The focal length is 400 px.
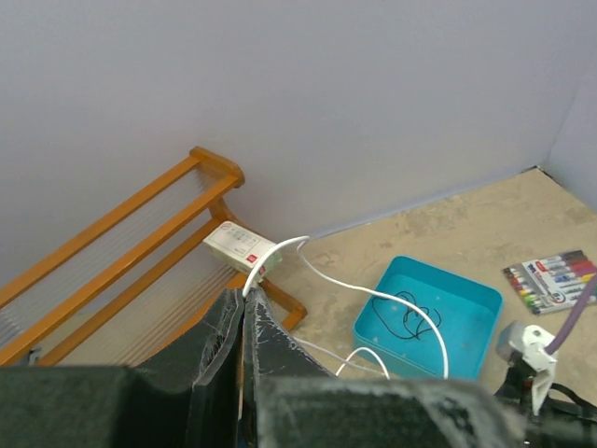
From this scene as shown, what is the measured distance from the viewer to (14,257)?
63.9cm

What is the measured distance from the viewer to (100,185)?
60.4 cm

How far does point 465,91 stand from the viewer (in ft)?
2.389

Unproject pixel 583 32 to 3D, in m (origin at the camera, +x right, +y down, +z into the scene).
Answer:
(0.489, -0.330, 0.730)

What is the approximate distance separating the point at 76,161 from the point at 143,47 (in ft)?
0.656

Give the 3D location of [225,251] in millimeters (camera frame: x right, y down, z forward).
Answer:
(-110, 41, 591)

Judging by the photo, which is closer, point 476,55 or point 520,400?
point 520,400

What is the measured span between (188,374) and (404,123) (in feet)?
2.364

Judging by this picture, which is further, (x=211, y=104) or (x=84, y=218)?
(x=84, y=218)

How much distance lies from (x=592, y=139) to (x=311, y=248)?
1.939 ft

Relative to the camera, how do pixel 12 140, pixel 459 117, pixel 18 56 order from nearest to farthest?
pixel 18 56 < pixel 12 140 < pixel 459 117

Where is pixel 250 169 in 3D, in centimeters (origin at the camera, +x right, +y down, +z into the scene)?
(-8.4, -9.3, 68.2)

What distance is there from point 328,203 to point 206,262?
28.4 cm

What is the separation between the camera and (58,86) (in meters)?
0.490

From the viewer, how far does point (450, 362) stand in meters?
0.641

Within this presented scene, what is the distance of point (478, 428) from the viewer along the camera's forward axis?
31 mm

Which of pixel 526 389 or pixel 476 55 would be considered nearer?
pixel 526 389

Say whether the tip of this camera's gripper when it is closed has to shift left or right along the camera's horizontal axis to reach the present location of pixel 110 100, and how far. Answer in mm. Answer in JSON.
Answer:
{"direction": "left", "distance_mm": 235}

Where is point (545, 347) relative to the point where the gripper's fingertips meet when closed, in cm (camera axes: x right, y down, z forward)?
(24.8, 8.9, 24.2)

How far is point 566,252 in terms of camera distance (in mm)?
753

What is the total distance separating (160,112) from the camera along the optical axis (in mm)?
561

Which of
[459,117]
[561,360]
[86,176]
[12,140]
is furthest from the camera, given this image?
[459,117]

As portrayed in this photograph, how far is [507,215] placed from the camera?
843mm

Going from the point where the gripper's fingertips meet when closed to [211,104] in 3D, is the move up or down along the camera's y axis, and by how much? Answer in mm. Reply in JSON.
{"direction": "up", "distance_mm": 202}

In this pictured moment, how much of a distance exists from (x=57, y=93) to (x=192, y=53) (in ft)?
0.602

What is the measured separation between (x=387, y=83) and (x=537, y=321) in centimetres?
45.6

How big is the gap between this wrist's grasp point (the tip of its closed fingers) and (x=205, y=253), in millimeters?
515
